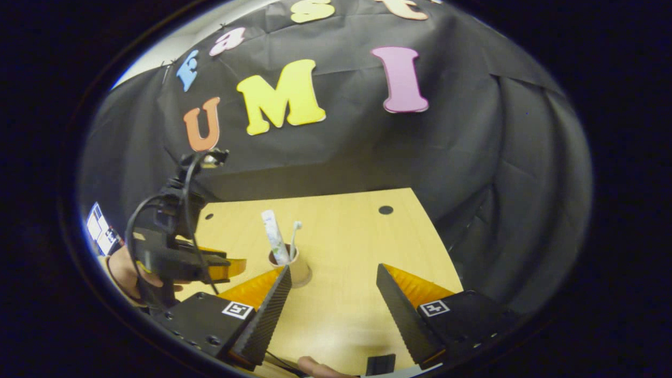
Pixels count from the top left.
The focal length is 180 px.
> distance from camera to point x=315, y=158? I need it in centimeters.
68.6 cm
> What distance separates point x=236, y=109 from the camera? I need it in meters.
0.626 m
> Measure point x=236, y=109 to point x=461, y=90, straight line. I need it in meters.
0.965 m
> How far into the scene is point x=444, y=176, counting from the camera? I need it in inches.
24.9 in
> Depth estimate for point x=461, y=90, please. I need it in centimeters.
42.3 cm
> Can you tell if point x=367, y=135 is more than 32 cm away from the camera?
Yes
